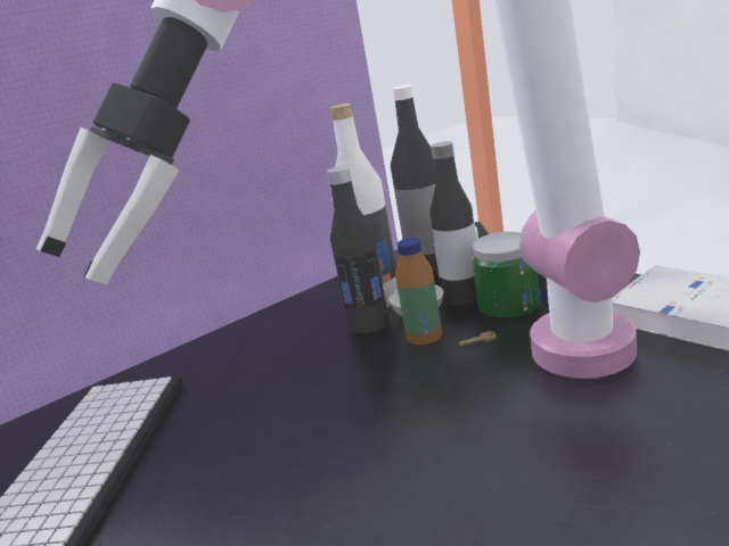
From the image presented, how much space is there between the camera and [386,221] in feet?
3.069

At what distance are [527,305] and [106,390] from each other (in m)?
0.571

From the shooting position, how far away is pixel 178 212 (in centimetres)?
109.3

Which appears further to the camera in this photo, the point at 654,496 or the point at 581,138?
the point at 581,138

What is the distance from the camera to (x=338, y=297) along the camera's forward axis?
103.1cm

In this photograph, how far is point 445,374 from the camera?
2.492 feet

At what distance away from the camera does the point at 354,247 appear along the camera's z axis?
2.785 ft

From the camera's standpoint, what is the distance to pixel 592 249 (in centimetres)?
64.7

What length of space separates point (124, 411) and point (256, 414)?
0.171 meters

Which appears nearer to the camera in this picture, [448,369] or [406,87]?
[448,369]

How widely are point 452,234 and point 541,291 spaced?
14.9 centimetres

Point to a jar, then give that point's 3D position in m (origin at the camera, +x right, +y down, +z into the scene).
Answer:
[504,276], at (0.182, 0.005, 0.829)

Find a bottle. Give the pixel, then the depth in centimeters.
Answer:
(412,175), 97.6 centimeters

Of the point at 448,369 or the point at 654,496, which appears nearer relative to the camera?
the point at 654,496

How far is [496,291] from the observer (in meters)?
0.842

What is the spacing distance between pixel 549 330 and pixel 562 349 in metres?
0.047

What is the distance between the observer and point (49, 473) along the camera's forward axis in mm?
693

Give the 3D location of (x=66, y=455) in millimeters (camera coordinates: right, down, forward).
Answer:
(-336, 206, 717)

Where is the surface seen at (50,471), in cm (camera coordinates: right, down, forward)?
(-34.3, 21.8, 69.6)
